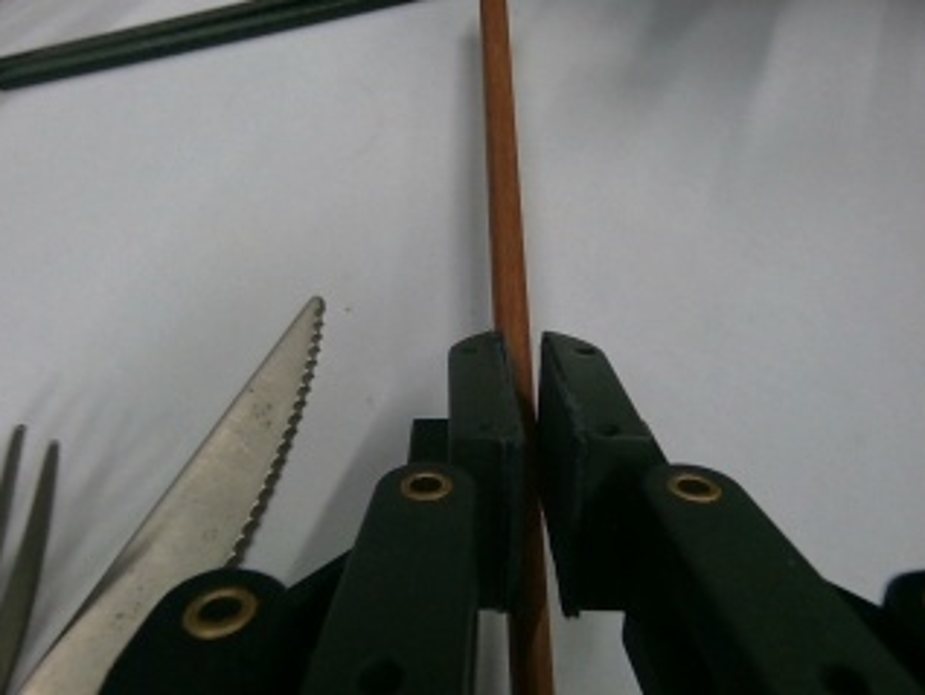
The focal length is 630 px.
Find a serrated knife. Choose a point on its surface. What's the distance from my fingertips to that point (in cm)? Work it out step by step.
Where the fingertips would meet: at (522, 381), depth ≈ 11.2 cm
Serrated knife: at (190, 542), depth ≈ 10.4 cm
Forward = object depth - fingertip depth = 10.4 - 11.2 = -0.8 cm
Right of the fingertips ≈ -5.6 cm
Down from the fingertips ≈ 2.6 cm
Straight-line distance = √(forward² + right² + down²) = √((-0.8)² + (-5.6)² + 2.6²) = 6.2 cm
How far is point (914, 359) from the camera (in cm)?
14.2
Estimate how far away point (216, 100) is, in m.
0.159
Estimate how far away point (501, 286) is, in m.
0.127
